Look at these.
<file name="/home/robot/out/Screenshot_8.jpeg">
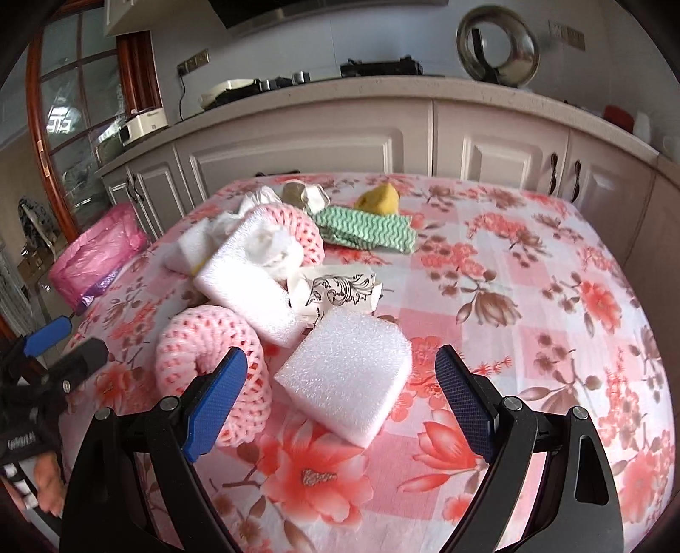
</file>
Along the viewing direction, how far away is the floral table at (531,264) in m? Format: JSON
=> {"answer_m": 0.252}
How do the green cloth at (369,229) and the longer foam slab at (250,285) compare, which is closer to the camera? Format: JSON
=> {"answer": "longer foam slab"}
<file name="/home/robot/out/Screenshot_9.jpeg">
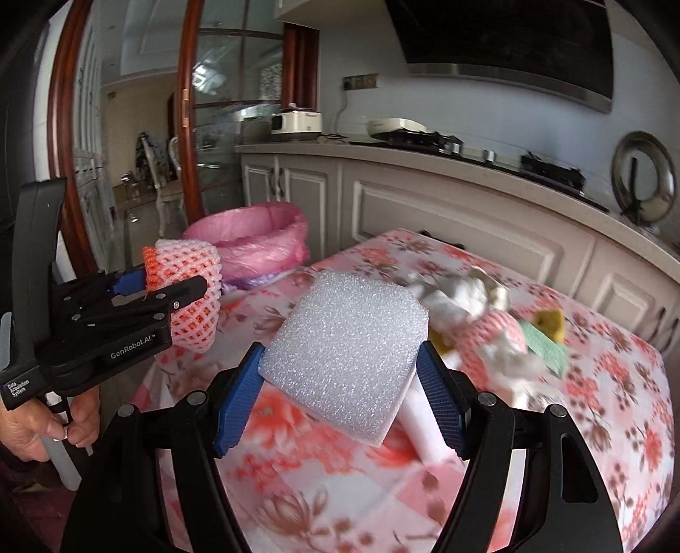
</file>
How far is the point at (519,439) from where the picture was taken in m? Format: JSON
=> {"answer_m": 0.056}
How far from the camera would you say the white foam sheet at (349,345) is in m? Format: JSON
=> {"answer_m": 0.115}
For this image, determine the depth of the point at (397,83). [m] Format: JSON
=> {"answer_m": 1.017}
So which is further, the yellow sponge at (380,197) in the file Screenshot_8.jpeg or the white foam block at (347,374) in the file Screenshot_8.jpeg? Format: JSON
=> {"answer": "yellow sponge"}
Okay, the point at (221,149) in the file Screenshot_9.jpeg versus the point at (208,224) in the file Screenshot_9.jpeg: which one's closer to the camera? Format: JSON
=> {"answer": "point at (208,224) in the file Screenshot_9.jpeg"}
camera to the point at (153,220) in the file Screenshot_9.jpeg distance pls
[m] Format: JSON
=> {"answer_m": 2.665}
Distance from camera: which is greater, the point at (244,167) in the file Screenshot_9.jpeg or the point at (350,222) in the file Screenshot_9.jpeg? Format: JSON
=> {"answer": "point at (244,167) in the file Screenshot_9.jpeg"}
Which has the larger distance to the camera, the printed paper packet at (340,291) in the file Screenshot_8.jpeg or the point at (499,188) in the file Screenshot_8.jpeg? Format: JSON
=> {"answer": "point at (499,188) in the file Screenshot_8.jpeg"}
